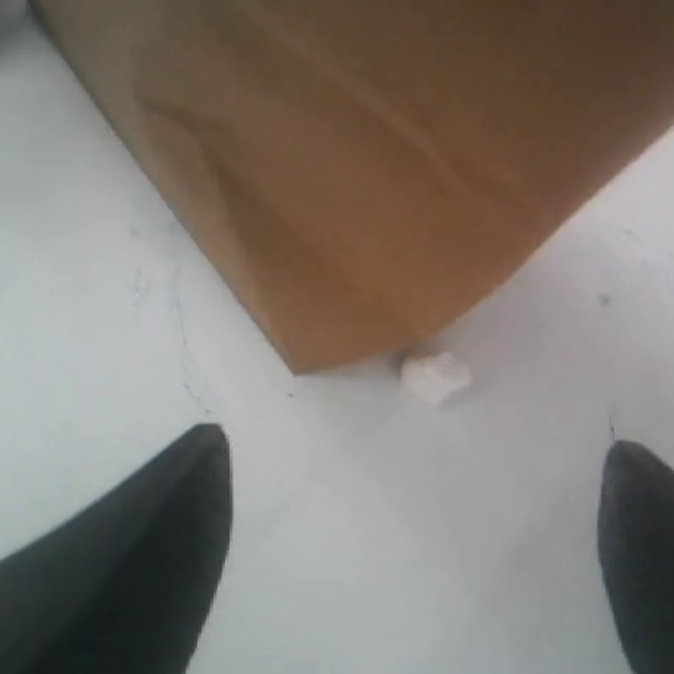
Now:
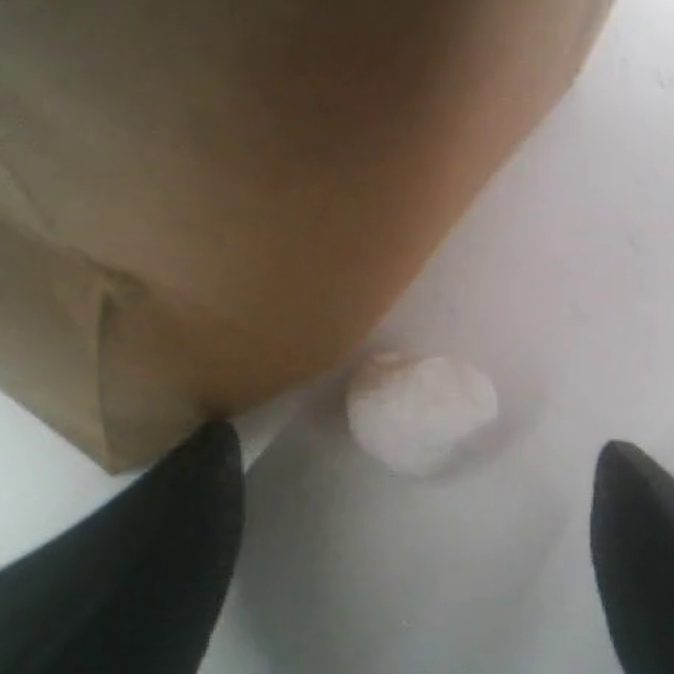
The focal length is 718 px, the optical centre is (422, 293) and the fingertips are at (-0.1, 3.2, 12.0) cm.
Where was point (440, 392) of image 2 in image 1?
[448, 369]
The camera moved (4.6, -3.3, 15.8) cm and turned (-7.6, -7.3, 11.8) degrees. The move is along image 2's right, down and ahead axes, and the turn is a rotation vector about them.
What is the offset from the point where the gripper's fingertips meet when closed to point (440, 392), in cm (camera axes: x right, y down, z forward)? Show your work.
In image 1: (448, 369)
Lens distortion: small
With the camera's turn undone = (448, 369) rotated by (7.6, 7.3, -11.8) degrees = (545, 258)
Shift in y = 258 - 392 = -134 px
Pixels from centre = 258 - 293 = -35 px
Depth = (focal length * move down - pixels from centre * move ahead) / shift = (718 * (-3.3) - (-35) * 15.8) / (-134) = (-2369.4 - (-553)) / (-134) = -1816.4 / (-134) = 13.6 cm
Right of the camera = (x - centre x) * depth / focal length = (440 - 422) * 13.6 / 718 = 0.3 cm
Down from the camera = (y - centre y) * depth / focal length = (392 - 293) * 13.6 / 718 = 1.9 cm
Offset = (right, down, depth) - fingertips = (0.3, 1.9, 13.6) - (-0.1, 3.2, 12.0) = (0.4, -1.3, 1.6) cm
Between the fingers? no
